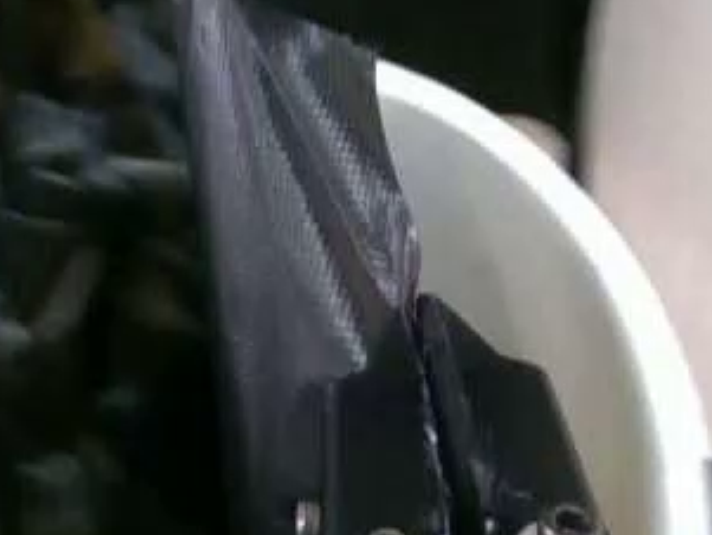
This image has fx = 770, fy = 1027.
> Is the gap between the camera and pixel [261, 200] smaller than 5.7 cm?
No
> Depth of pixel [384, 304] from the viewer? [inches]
5.2 in
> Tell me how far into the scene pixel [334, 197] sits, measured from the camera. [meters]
0.142 m
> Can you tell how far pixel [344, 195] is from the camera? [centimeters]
14.2 cm
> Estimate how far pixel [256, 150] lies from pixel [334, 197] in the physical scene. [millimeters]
16 mm
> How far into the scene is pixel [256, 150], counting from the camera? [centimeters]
14.1 cm
